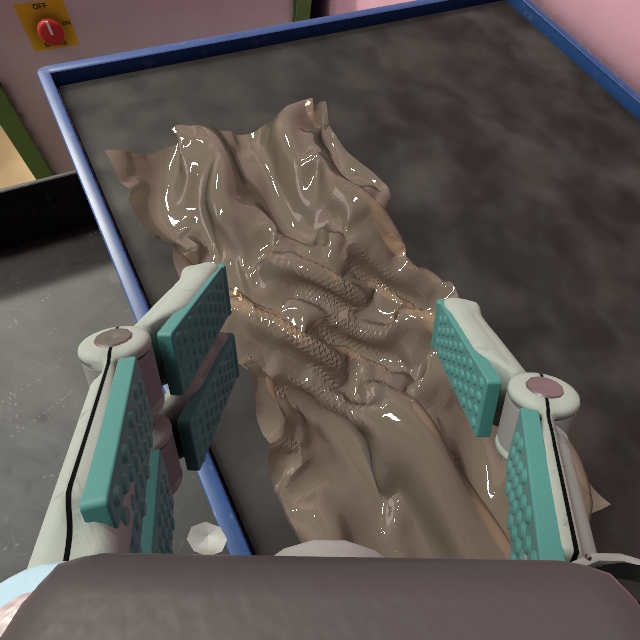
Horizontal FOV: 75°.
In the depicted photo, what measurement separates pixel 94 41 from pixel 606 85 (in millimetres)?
668

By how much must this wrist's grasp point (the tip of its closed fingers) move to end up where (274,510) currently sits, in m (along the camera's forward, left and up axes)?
(0.064, 0.026, -0.083)

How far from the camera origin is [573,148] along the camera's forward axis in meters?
0.343

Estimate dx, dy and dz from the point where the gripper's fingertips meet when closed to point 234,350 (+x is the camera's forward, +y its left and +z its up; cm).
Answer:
(1.6, 3.5, -0.3)

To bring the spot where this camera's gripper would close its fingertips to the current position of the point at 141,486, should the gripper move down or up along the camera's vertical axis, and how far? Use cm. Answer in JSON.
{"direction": "down", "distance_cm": 2.2}

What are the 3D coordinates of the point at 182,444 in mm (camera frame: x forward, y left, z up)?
(110, 37, -33)

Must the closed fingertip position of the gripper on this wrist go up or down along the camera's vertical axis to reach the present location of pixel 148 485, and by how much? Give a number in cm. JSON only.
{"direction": "down", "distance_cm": 2.8}

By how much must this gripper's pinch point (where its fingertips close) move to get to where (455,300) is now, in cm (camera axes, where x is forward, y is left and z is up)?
(0.3, -4.0, 1.4)

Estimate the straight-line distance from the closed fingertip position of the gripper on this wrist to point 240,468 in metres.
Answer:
0.105

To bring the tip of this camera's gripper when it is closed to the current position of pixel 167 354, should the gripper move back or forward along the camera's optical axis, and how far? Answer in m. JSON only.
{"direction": "back", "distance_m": 0.035}

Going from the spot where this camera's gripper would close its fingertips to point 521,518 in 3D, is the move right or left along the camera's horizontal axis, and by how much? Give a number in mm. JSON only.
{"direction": "right", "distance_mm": 32}

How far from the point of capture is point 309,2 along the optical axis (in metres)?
0.708

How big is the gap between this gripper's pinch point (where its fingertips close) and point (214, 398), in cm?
4.0

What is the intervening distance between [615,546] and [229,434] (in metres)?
0.203

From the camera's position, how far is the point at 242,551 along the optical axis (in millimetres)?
179

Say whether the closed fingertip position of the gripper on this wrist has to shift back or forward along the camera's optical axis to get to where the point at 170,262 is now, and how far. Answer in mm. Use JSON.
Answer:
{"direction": "forward", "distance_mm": 115}

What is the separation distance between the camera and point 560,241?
29.5 cm

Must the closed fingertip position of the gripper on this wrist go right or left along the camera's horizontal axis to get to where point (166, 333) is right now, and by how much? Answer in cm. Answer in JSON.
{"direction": "left", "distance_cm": 3.9}

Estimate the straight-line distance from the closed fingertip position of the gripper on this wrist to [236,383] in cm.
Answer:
10.4
